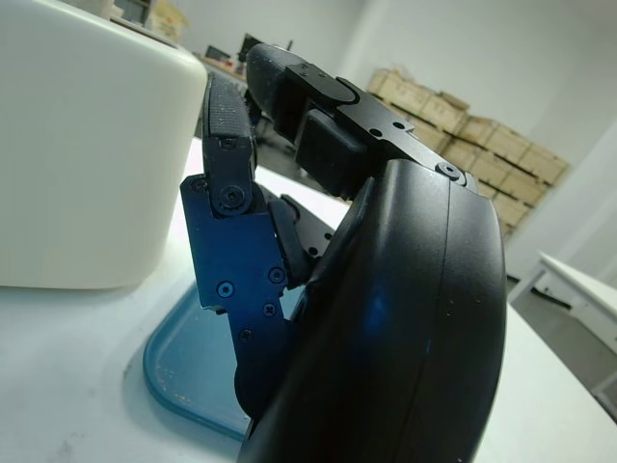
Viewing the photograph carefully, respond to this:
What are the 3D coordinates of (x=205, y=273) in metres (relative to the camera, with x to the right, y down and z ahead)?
(-0.024, 0.012, 0.074)

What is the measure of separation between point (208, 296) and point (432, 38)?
12.315ft

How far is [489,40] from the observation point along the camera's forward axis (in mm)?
2900

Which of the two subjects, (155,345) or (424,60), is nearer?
(155,345)

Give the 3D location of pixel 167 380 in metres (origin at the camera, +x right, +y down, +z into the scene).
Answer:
(-0.086, 0.101, 0.189)

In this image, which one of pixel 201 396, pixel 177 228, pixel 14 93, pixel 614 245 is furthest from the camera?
pixel 614 245

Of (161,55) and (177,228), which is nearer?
(161,55)

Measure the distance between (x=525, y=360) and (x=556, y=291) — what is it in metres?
3.637

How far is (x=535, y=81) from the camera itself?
2.987 m

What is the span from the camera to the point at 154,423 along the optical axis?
0.553 ft

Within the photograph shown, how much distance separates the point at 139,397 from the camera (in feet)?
0.580

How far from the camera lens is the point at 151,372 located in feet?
0.615

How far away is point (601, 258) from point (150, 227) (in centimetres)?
416.8

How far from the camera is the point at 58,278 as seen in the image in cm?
20.1

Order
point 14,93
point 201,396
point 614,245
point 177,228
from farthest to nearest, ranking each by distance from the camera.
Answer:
1. point 614,245
2. point 177,228
3. point 201,396
4. point 14,93

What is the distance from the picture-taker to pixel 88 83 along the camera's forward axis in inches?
5.65

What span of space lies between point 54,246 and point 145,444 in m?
0.134

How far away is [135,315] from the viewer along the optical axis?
22.2cm

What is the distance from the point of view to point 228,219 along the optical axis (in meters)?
0.077

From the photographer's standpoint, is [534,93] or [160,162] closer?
[160,162]

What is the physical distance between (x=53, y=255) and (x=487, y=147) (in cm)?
337.1

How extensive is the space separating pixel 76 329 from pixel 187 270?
0.104 metres

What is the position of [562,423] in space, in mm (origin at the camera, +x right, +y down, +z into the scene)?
(336, 251, 353)
